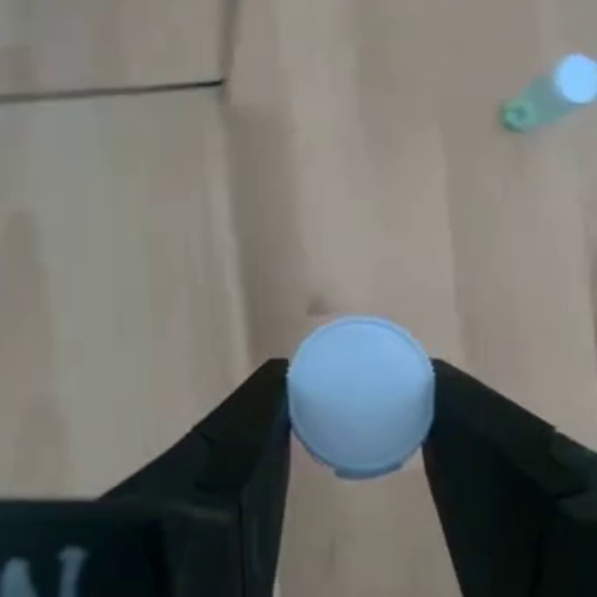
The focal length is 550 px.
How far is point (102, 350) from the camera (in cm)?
27.3
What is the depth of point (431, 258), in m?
0.346
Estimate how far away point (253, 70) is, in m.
0.328
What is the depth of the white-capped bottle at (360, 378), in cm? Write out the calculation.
Actual size ≈ 2.7 cm
Endpoints: (355, 316), (368, 476)
Size in pixels = √((368 - 355)² + (476 - 316)²) = 161 px
Depth = focal length · actual size / size in pixels = 550 · 2.7 / 161 = 9.2 cm
